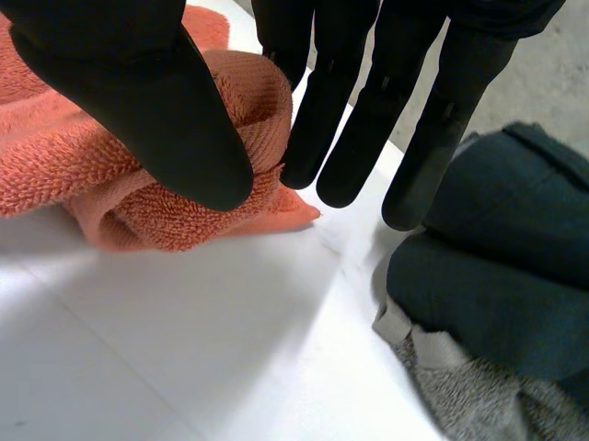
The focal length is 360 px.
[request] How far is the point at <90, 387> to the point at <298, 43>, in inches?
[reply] It comes to 5.4 in.
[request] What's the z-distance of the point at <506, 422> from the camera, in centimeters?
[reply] I'd estimate 19.7 cm.
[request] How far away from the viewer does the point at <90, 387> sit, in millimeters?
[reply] Roughly 123 mm from the viewpoint.
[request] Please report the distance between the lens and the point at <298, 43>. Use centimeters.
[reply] It's 12.3 cm away.
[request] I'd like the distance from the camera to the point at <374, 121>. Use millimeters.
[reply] I'd estimate 125 mm.
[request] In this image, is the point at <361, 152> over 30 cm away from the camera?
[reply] no
